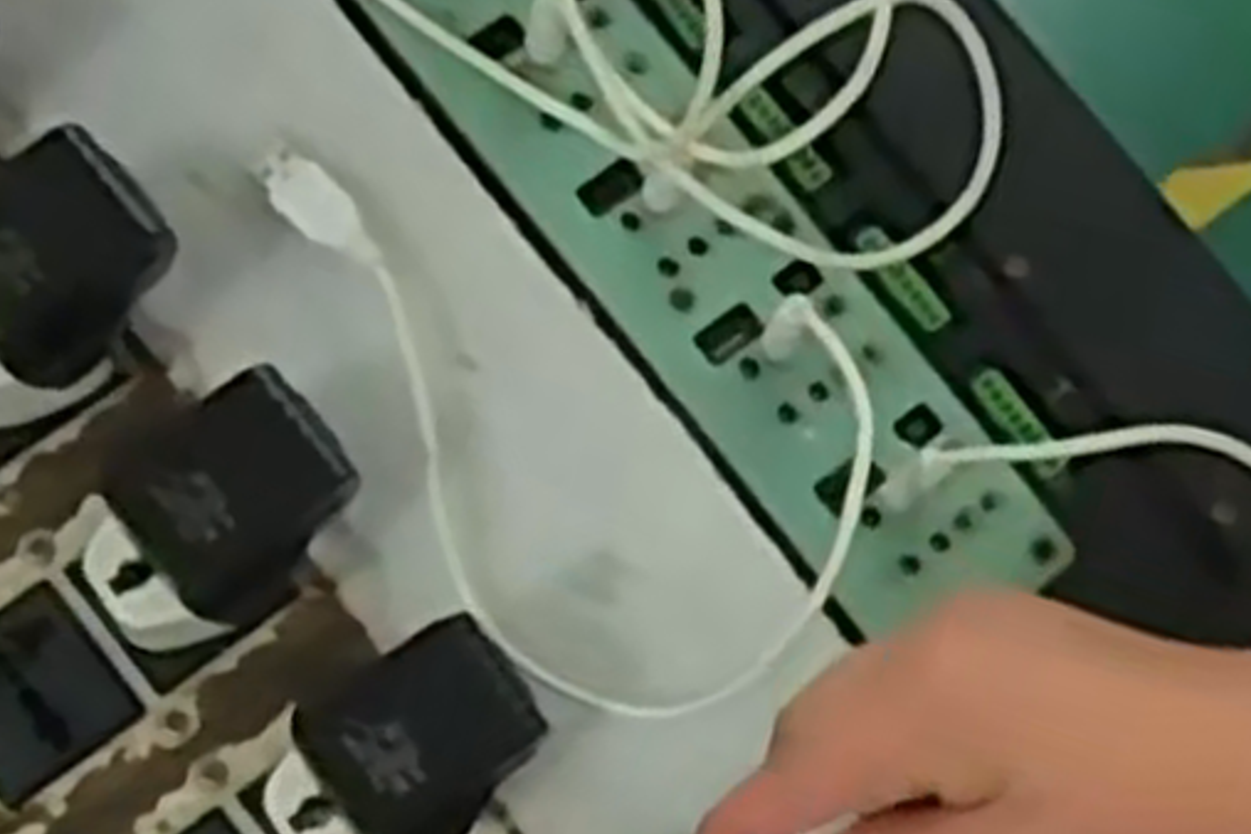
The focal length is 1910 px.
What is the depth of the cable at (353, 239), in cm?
47.8
